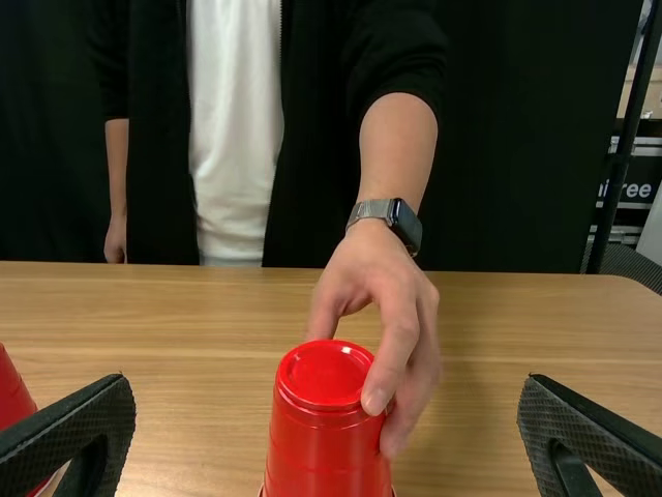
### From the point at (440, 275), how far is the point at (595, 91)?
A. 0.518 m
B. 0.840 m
A. 0.518 m

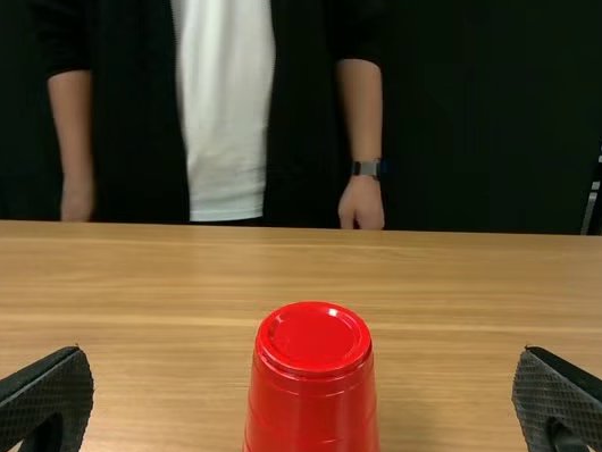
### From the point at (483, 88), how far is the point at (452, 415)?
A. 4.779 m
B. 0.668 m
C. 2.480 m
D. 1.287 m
B. 0.668 m

